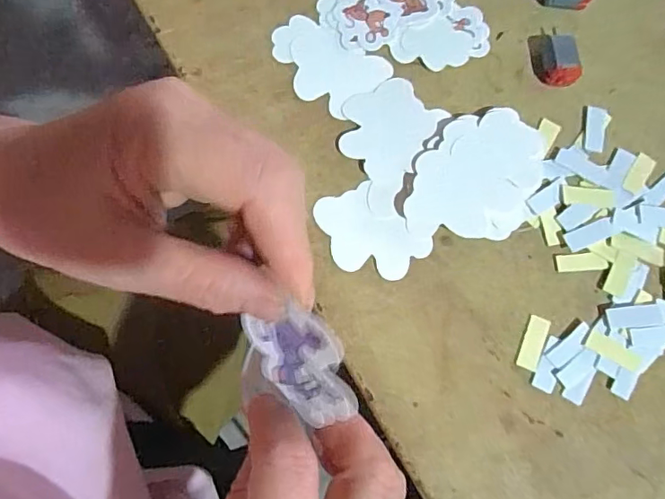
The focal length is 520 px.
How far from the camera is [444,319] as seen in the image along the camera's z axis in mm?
275

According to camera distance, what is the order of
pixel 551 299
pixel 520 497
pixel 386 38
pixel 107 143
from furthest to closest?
pixel 386 38
pixel 551 299
pixel 520 497
pixel 107 143

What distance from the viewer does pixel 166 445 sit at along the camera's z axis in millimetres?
416

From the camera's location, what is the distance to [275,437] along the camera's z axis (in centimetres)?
17.6

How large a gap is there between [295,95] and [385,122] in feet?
0.18

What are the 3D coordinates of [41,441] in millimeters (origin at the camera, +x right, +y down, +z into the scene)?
(-152, 100, 271)

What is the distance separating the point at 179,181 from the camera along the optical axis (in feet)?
0.52

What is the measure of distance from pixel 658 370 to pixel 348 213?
0.588 feet

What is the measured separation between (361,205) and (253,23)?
13.4cm

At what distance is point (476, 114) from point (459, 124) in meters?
0.01

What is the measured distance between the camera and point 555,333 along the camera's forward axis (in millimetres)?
272

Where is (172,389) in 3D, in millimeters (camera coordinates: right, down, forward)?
(-129, 113, 420)

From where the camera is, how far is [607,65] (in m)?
0.32

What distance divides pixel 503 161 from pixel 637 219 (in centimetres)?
7.9

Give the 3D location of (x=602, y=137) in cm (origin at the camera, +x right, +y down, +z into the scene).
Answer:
(15.6, -6.4, 30.0)

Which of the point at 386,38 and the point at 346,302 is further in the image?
the point at 386,38

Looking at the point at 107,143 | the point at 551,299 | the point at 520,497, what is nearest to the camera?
the point at 107,143

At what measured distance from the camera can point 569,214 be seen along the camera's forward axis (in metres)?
0.29

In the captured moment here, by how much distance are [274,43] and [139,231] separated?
0.19 meters

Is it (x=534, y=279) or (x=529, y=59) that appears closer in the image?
(x=534, y=279)

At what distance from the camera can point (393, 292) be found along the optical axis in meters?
0.28

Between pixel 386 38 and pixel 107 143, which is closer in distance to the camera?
pixel 107 143

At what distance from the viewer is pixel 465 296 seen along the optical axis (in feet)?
0.91
